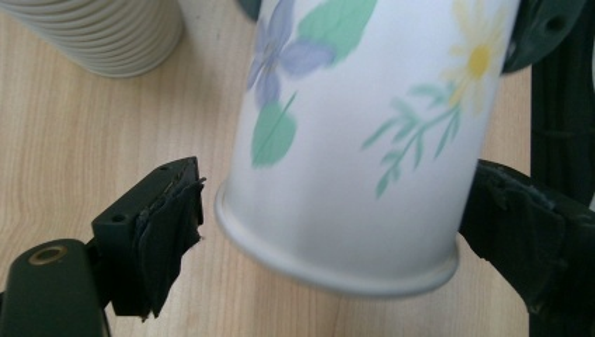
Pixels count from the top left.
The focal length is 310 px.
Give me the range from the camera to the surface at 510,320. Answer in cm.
Approximately 18.3 cm.
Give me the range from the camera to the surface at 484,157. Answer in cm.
Approximately 19.3 cm.
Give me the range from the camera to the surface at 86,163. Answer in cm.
Approximately 17.5 cm.
